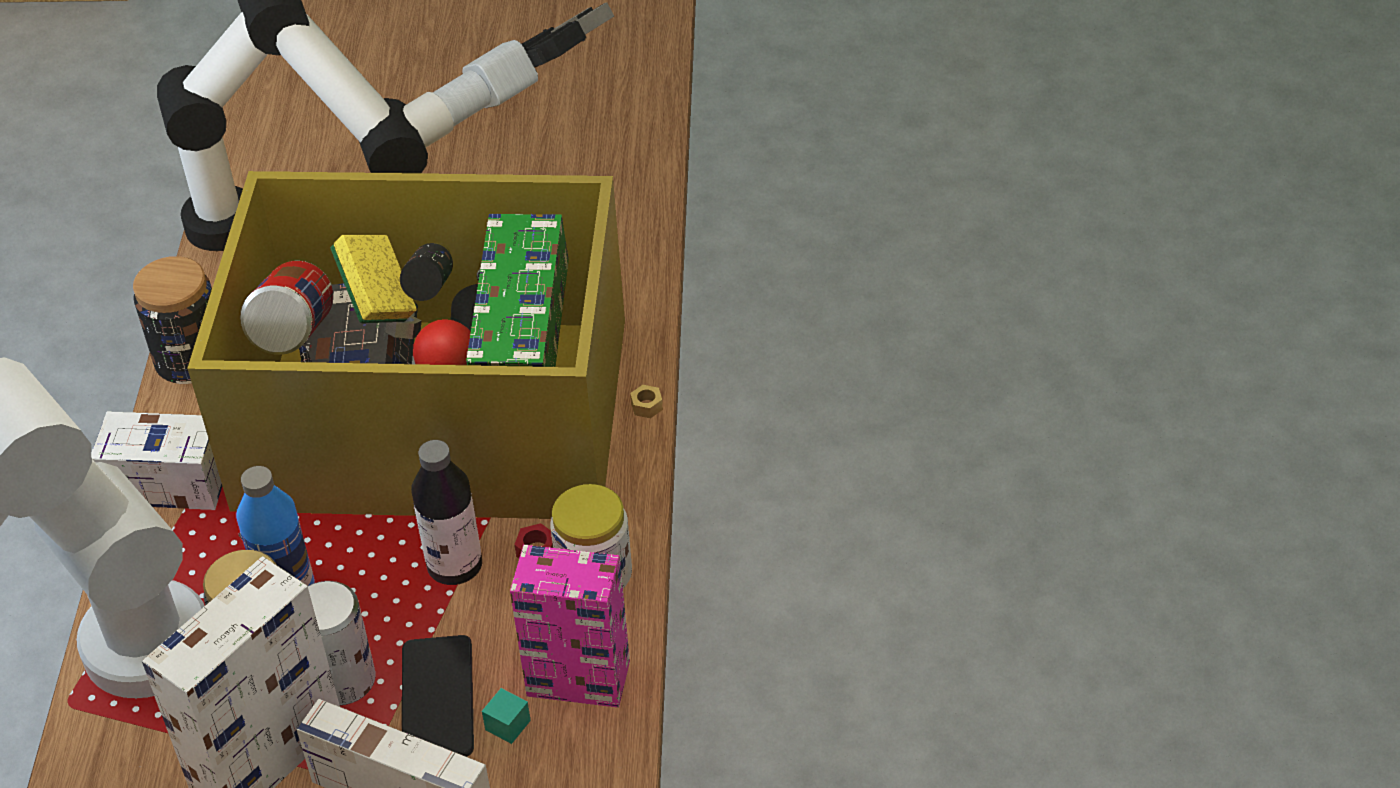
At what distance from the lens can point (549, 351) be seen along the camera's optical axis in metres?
2.207

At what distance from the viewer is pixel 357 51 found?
286.3cm

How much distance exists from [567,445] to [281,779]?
0.435 meters

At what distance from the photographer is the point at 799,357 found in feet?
10.908

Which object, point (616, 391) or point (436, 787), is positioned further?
point (616, 391)

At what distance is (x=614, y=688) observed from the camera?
2101mm

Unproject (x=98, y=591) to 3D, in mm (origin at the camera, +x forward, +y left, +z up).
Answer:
(2021, 562, -185)

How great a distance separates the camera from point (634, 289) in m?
2.532

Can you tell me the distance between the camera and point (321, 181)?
92.57 inches

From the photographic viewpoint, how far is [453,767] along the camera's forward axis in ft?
6.484

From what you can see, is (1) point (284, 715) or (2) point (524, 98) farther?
(2) point (524, 98)

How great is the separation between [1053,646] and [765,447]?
21.09 inches

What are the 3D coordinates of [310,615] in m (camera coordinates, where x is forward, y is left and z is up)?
(1.993, 0.359, -0.204)

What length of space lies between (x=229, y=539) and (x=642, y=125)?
790mm

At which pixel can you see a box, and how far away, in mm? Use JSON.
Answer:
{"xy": [242, 681], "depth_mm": 1951}

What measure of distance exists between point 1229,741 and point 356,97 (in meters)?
1.388

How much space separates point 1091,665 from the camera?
114.52 inches

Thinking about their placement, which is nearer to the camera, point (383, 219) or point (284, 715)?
point (284, 715)
